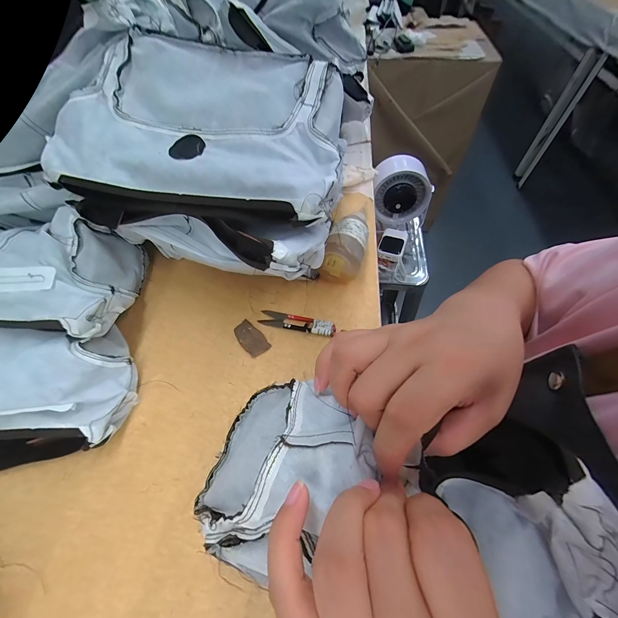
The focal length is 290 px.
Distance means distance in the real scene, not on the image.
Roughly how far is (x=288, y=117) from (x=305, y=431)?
305 mm

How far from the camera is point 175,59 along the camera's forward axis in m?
0.345

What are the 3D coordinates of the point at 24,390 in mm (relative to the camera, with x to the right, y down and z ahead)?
(-283, 81, 289)

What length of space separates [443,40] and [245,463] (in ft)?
4.649

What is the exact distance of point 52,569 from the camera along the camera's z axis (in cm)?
26.1

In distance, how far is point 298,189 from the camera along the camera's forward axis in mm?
269

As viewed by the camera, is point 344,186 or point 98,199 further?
point 344,186

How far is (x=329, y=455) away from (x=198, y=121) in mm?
357

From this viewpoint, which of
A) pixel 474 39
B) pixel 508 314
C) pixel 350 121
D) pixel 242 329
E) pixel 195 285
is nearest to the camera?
pixel 508 314

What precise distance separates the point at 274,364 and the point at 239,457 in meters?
0.156

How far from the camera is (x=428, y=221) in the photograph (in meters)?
1.535

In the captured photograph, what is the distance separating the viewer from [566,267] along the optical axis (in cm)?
25.1

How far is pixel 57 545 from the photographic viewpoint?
0.271 m

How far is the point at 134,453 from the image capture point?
0.312 meters

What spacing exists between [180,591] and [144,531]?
2.39 inches

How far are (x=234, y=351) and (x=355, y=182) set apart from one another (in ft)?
1.246

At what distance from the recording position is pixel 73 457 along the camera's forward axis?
1.024 feet

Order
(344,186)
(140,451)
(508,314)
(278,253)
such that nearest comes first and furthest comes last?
(508,314) → (278,253) → (140,451) → (344,186)

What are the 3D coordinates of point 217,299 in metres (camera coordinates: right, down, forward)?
(-0.135, -0.013, 0.426)

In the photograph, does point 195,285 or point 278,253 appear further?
point 195,285

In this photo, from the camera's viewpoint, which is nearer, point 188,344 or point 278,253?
point 278,253

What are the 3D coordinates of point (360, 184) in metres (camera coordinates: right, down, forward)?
(0.096, -0.233, 0.543)

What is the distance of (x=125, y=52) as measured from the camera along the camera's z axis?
13.44 inches
